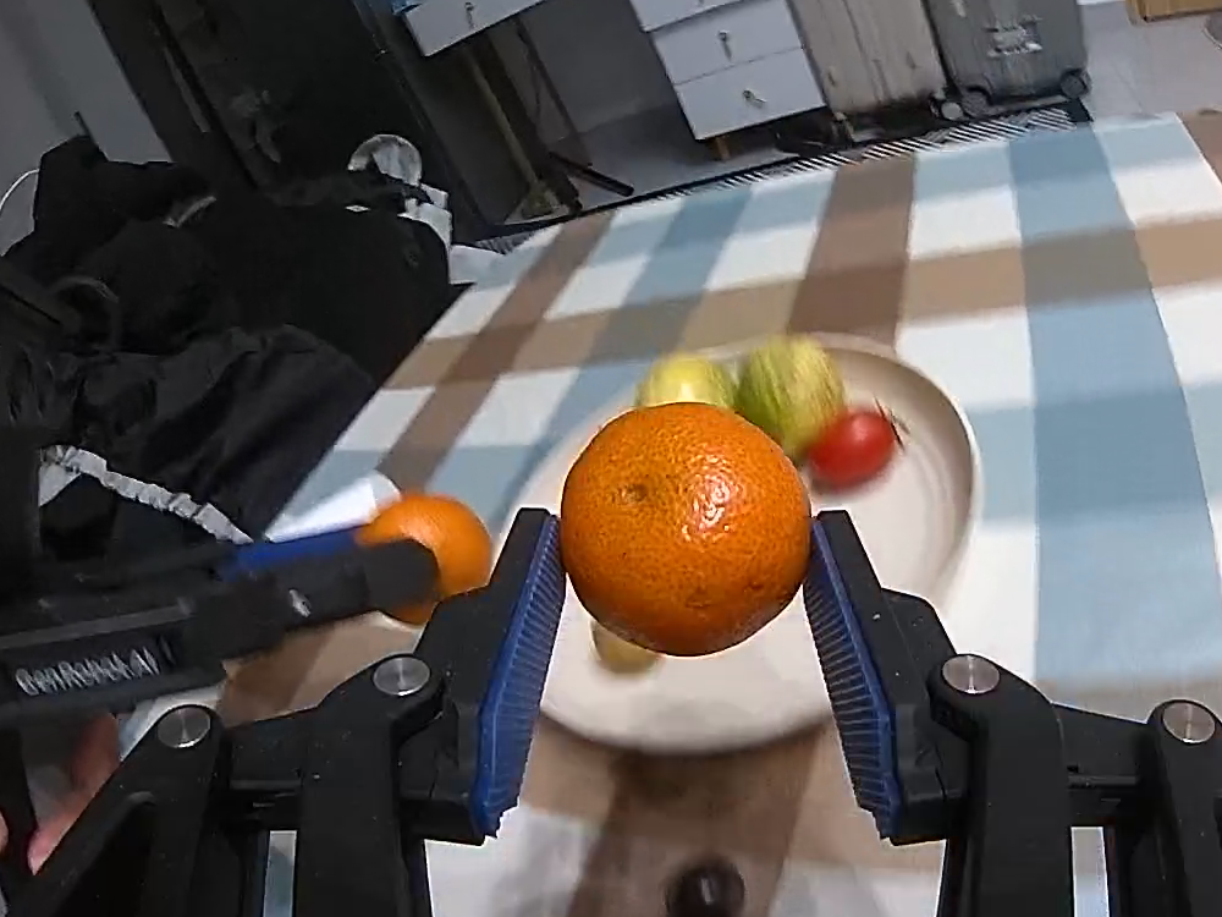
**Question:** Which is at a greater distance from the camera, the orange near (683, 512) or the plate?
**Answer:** That would be the plate.

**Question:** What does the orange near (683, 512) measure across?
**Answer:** I'd say 0.039 metres.

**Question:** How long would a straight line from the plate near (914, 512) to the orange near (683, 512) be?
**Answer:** Somewhere around 0.181 metres.

